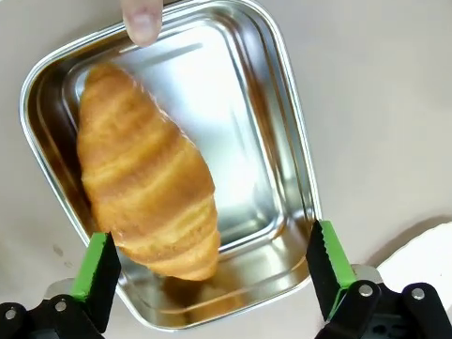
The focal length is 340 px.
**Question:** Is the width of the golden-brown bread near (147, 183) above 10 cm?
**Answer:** no

